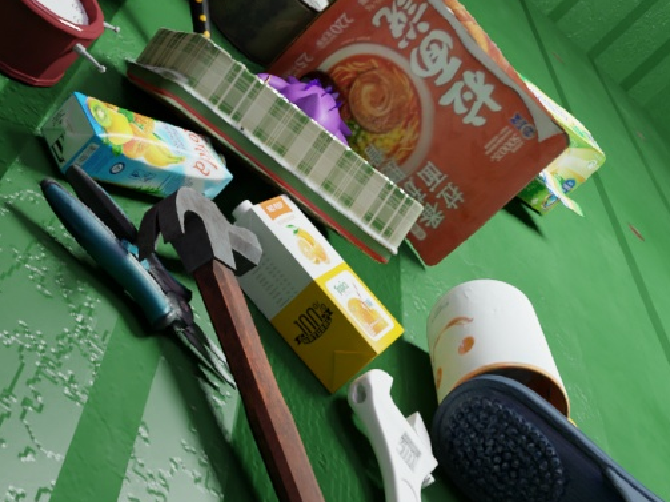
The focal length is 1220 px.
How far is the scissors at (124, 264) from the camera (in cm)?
64.4
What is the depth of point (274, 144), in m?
0.809
